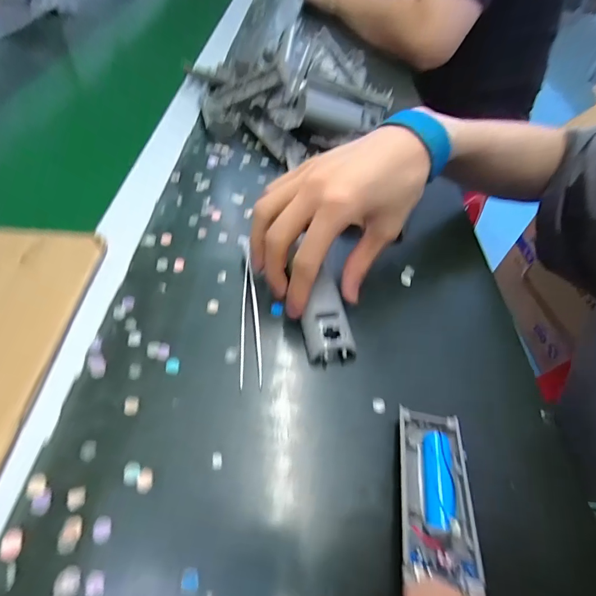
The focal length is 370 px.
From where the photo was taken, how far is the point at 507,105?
0.83 m

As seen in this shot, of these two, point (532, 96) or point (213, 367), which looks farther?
point (532, 96)

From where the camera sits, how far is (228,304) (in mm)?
274

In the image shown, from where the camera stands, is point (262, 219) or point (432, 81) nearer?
point (262, 219)

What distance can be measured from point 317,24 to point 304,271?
0.75 meters

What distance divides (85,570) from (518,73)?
3.305 ft

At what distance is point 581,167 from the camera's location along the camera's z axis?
31.1 cm

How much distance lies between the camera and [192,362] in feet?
0.80

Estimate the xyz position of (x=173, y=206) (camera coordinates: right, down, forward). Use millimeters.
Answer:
(-114, -84, 339)

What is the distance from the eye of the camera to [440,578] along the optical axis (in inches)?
6.29

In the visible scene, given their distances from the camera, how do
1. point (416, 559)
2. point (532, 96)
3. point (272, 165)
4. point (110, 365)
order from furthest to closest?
point (532, 96) → point (272, 165) → point (110, 365) → point (416, 559)

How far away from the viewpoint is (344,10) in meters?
0.75

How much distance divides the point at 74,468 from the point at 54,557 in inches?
1.52

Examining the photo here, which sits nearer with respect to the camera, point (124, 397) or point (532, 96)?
point (124, 397)

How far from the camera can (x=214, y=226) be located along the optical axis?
329mm

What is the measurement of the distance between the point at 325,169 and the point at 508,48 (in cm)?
69.9

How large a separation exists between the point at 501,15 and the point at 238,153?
1.772ft

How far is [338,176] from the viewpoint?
0.23m

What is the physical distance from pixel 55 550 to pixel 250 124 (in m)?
0.41

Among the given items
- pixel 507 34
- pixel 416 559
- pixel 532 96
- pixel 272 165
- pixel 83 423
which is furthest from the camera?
pixel 532 96

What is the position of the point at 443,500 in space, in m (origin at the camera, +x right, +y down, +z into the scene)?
(0.070, 0.098, 0.179)

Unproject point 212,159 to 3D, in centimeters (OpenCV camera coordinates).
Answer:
(-9.0, -14.7, 39.4)

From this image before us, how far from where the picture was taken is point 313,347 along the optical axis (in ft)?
0.82
